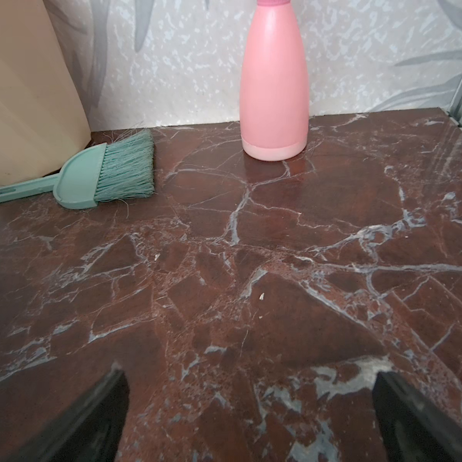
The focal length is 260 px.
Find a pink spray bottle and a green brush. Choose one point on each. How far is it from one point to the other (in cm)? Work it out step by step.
Pink spray bottle: at (275, 87), depth ≈ 26.6 cm
Green brush: at (106, 174), depth ≈ 31.3 cm
Offset in the image plane ≈ 21.2 cm
Depth offset = 31.3 - 26.6 = 4.7 cm
Total distance = sqrt(offset in the image plane^2 + depth offset^2) = sqrt(21.2^2 + 4.7^2) = 21.7 cm
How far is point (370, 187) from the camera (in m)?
0.272
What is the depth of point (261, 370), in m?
0.167
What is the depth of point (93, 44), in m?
0.370
